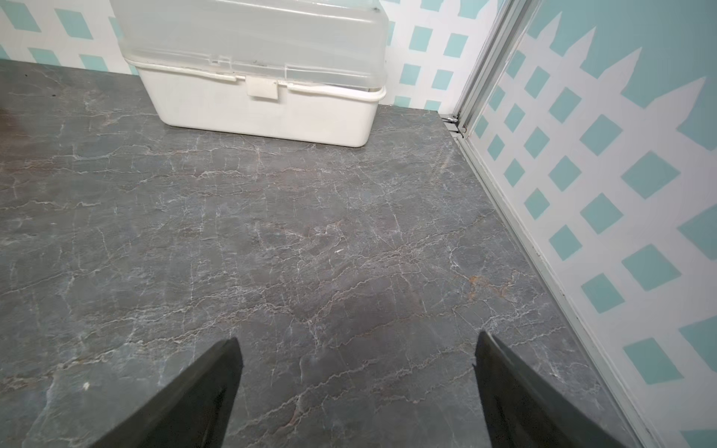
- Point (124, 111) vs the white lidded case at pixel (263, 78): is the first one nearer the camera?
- No.
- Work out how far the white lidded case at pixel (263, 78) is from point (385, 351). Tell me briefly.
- ~10.4 inches
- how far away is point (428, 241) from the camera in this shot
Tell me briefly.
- Its depth is about 10.2 inches.
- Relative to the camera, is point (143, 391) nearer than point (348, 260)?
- Yes.
